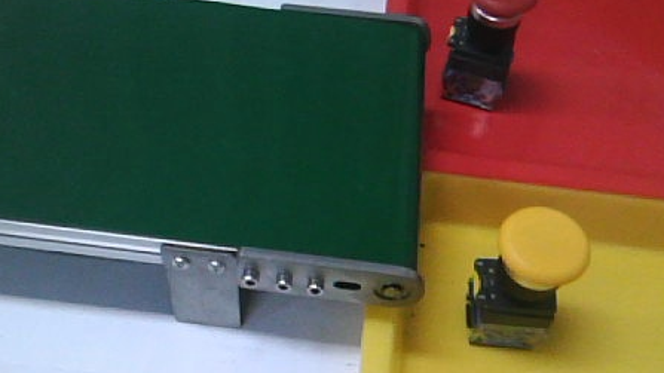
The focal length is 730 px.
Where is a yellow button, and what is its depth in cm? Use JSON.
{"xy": [542, 245], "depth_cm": 30.8}
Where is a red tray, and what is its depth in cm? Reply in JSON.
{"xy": [639, 95], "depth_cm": 45.7}
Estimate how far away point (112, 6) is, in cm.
38.1
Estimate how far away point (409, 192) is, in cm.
33.0
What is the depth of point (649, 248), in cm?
39.7
